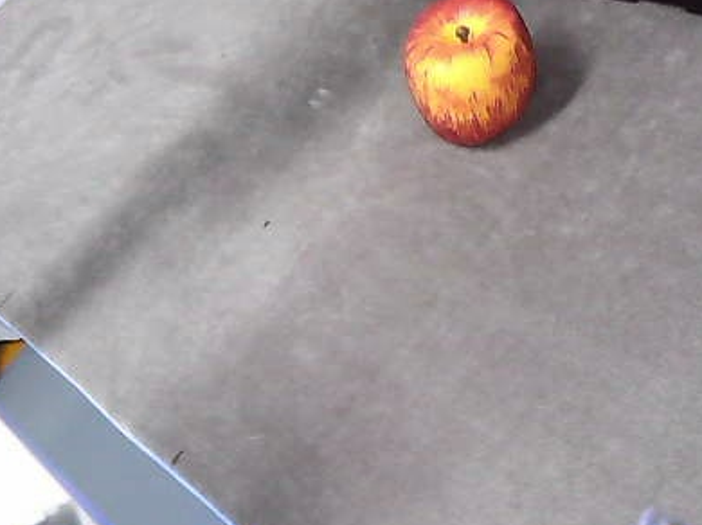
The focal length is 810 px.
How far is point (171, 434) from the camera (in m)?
0.459
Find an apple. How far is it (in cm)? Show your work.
Location: (468, 60)
Edge pixels: (439, 1), (503, 130)
Size in pixels = √((503 - 439)² + (130 - 1)²) = 144 px
True size ≈ 7.5 cm
Distance = focal length · true size / size in pixels = 810 · 7.5 / 144 = 42.2 cm
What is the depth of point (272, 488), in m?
0.416
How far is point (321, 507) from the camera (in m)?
0.400
